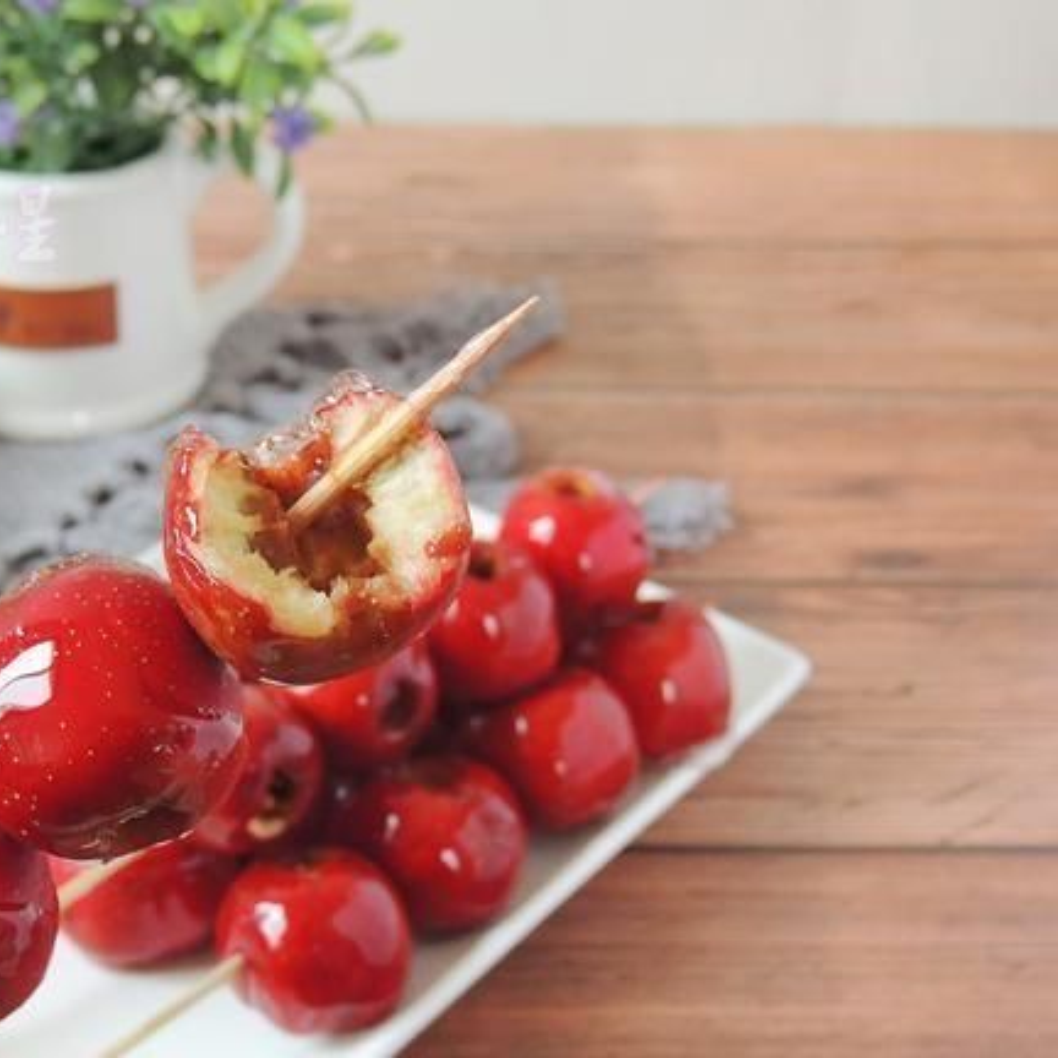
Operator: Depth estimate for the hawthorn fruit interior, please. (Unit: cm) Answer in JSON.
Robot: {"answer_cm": 29.0}
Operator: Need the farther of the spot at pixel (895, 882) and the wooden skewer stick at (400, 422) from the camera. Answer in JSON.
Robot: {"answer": "spot at pixel (895, 882)"}
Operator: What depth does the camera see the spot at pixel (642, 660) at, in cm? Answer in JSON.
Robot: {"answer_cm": 39.5}
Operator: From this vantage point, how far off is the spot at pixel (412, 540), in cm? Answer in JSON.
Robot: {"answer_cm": 28.4}
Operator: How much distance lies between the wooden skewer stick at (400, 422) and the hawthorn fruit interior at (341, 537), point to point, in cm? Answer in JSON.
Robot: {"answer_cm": 1.6}
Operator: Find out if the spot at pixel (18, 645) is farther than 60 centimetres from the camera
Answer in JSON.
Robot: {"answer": false}
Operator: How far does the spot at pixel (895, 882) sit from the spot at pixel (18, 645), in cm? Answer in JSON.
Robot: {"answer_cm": 15.5}
